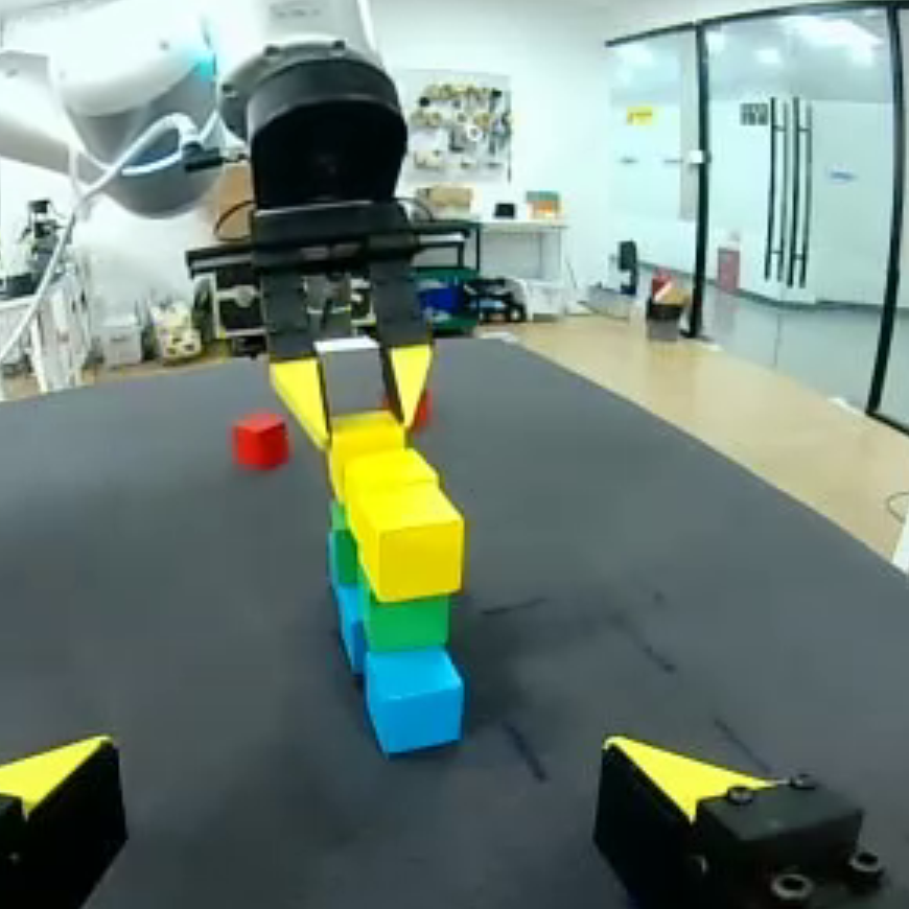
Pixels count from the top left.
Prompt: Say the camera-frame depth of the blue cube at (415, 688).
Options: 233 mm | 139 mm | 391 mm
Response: 233 mm

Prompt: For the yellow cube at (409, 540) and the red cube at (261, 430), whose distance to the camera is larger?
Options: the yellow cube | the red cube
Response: the red cube

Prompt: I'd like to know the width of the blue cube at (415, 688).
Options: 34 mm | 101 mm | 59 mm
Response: 34 mm

